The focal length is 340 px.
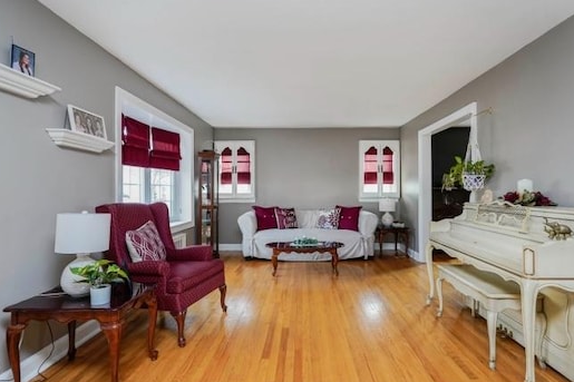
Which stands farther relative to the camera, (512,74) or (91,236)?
(512,74)

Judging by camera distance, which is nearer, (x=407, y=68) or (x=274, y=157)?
(x=407, y=68)

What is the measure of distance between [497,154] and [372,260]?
9.76ft

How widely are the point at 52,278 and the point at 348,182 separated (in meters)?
5.16

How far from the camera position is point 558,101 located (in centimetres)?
252

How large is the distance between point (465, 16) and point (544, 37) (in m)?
0.83

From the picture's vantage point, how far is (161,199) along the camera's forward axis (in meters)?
4.92

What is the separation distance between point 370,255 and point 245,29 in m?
4.39

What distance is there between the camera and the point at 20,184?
220cm

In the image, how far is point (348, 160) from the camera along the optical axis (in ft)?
22.0

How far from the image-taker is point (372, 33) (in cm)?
266

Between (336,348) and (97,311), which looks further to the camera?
(336,348)

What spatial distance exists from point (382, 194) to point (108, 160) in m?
4.97

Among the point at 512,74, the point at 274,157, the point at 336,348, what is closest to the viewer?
the point at 336,348

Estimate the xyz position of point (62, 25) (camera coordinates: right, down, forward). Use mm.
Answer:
(-1642, -1223, 2560)

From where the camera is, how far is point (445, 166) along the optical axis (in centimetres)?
654

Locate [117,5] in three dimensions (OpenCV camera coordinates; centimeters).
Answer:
(-113, -125, 231)

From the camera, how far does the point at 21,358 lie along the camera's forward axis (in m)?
2.19

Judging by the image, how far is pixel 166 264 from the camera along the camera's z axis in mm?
2670

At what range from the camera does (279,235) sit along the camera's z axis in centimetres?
584

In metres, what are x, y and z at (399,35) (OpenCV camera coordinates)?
(0.90, -1.24, 2.67)

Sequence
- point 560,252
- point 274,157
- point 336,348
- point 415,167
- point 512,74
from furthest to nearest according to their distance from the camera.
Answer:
point 274,157 → point 415,167 → point 512,74 → point 336,348 → point 560,252

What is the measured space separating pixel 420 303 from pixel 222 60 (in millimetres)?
3144
